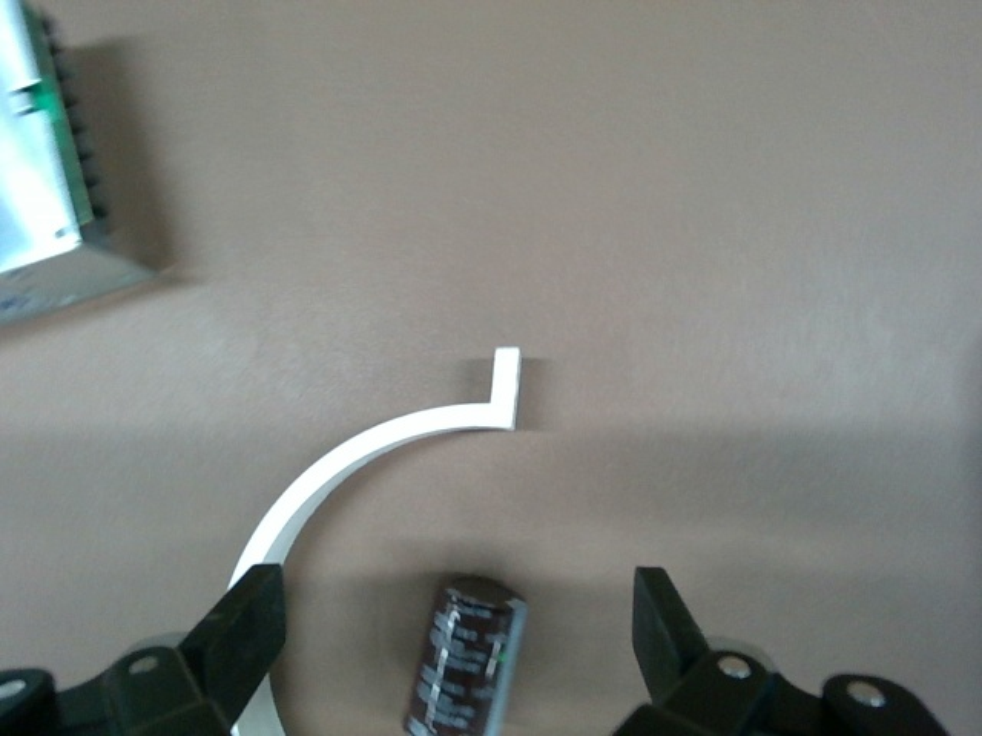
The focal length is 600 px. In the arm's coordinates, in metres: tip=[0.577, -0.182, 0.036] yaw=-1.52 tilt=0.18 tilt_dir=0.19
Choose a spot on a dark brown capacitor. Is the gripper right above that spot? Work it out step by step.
Dark brown capacitor: at (464, 652)
Spot straight below the gripper: (466, 576)
Error right in the image ~ 0.000 m
Error up in the image ~ -0.019 m
Image right, in the arm's axes = (cos(yaw), sin(yaw)) = (cos(-1.52), sin(-1.52)) = (0.051, -0.999)
Image up, in the arm's axes = (-sin(yaw), cos(yaw)) = (0.999, 0.051)
Move = error right * image right + error up * image up = 0.000 * (0.051, -0.999) + (-0.019) * (0.999, 0.051) = (-0.019, -0.001) m
Target = tip + move = (0.577, -0.182) + (-0.019, -0.001) = (0.558, -0.183) m
Length of the move = sqrt((-0.019)**2 + (-0.001)**2) = 0.019 m
Lined up (within 0.02 m)? 0.019 < 0.02, so yes
